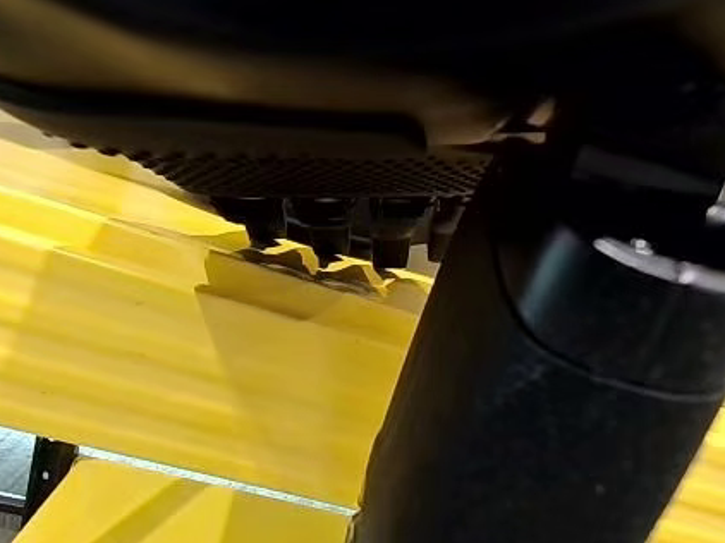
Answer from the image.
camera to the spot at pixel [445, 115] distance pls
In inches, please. 2.4 in
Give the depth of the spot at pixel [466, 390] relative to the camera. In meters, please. 0.072 m
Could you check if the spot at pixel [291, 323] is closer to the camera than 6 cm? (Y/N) N
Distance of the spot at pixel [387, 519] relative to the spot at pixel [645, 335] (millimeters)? 51 mm
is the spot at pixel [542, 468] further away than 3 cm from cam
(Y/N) Y
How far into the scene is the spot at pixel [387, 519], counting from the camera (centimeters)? 8.7 cm
